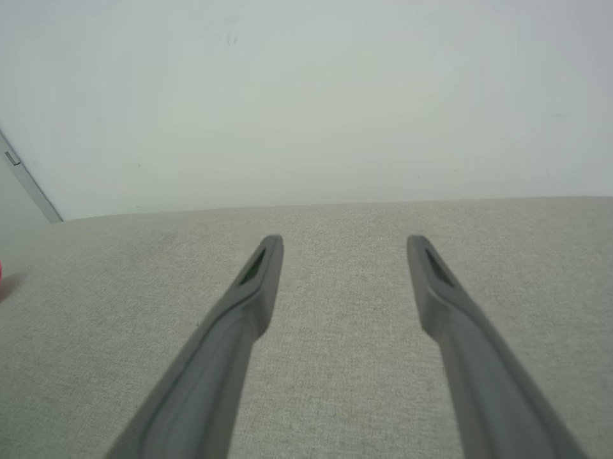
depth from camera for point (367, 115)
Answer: approximately 55.1 cm
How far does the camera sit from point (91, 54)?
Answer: approximately 62.4 cm
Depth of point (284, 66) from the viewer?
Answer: approximately 54.5 cm
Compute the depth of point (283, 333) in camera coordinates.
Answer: approximately 28.3 cm
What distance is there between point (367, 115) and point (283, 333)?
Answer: approximately 42.2 cm
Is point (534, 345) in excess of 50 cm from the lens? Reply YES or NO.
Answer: NO
